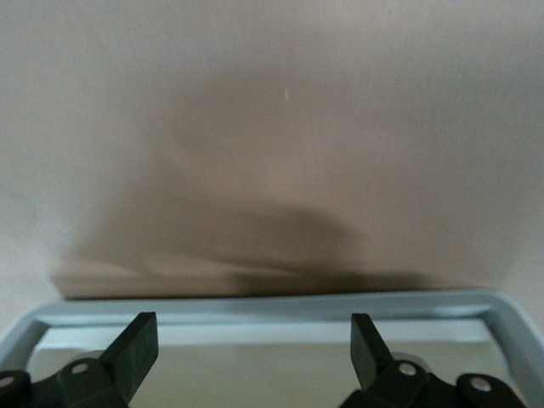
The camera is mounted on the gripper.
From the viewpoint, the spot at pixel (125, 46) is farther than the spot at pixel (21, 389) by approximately 2 centimeters.
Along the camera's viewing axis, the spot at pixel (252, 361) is 20 centimeters out.
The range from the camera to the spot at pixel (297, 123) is 13 centimeters.
